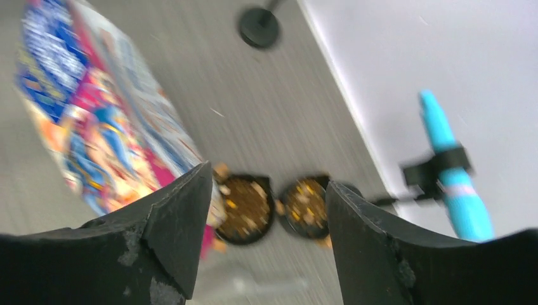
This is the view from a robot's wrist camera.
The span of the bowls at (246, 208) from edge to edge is 9 centimetres.
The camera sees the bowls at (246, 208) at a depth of 49 centimetres.
